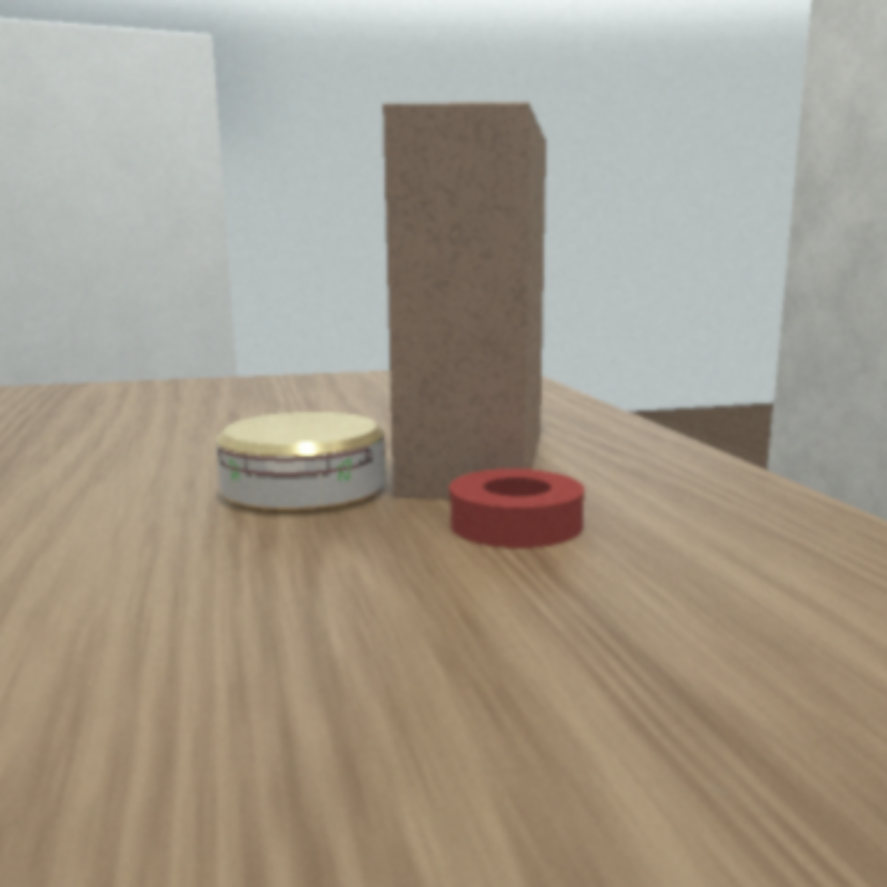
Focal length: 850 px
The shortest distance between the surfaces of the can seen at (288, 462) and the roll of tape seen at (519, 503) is 4.9 cm.
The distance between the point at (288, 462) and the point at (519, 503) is 11.5 cm.
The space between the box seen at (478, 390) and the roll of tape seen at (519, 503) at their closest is 0.5 cm.
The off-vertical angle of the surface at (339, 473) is 0°.
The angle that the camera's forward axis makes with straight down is 76°.
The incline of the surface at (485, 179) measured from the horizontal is 90°.
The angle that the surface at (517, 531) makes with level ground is 90°.
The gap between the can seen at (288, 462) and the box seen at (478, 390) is 0.6 cm.
